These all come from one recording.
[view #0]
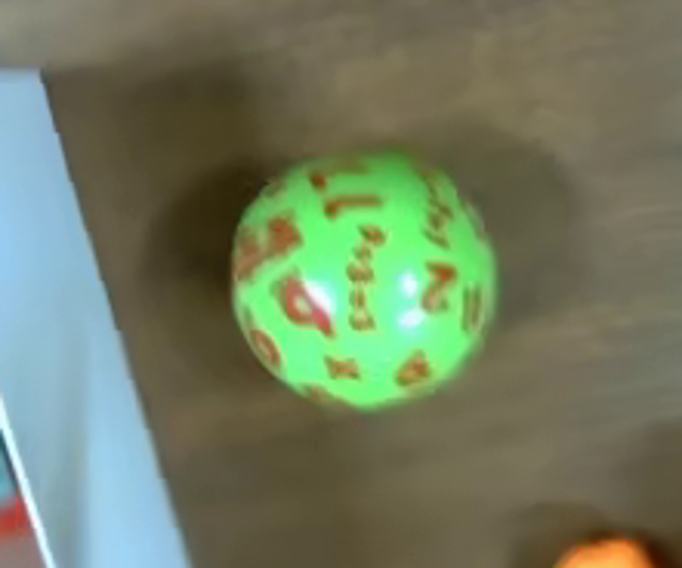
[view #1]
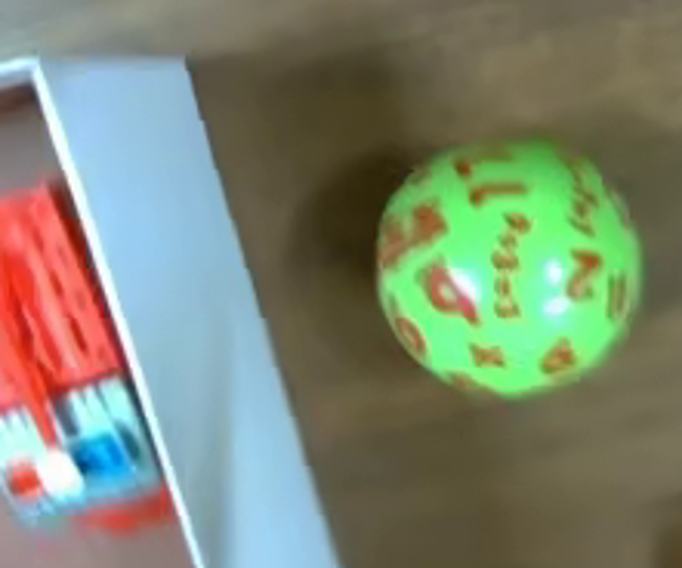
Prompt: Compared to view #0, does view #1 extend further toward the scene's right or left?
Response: left

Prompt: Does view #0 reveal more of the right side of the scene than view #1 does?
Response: yes

